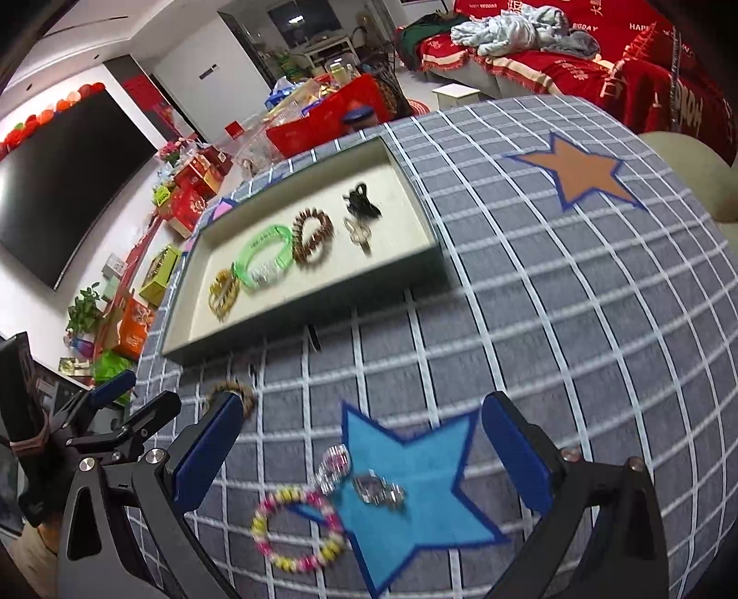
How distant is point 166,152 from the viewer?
83.24 inches

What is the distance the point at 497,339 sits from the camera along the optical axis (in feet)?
0.539

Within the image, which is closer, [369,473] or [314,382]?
[369,473]

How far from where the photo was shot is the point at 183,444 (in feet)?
0.230

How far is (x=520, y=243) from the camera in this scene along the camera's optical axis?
0.625ft

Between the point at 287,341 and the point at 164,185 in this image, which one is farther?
the point at 164,185

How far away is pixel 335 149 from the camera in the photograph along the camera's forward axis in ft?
1.286

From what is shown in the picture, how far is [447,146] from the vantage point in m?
0.291

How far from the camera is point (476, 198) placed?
0.230 meters

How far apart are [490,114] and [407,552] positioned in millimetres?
495

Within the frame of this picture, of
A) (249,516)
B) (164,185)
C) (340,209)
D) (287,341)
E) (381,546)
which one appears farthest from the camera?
(164,185)

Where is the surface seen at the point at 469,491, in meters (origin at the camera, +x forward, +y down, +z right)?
(0.127, 0.098, 0.060)

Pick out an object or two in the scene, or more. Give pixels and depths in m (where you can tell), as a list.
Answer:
- sparkly clip [335,463]: 0.158 m
- shallow beige tray [397,175]
- tan bead bracelet [247,394]
- pink-and-yellow bead bracelet [298,530]
- green bangle [265,258]
- brown bead bracelet [314,235]

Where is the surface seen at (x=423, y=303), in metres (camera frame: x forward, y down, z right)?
(0.198, -0.008, 0.044)

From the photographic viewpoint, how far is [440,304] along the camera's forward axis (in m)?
0.193

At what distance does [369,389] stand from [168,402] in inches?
5.42

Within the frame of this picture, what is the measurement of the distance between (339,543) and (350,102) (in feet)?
2.940

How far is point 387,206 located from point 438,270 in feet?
0.354
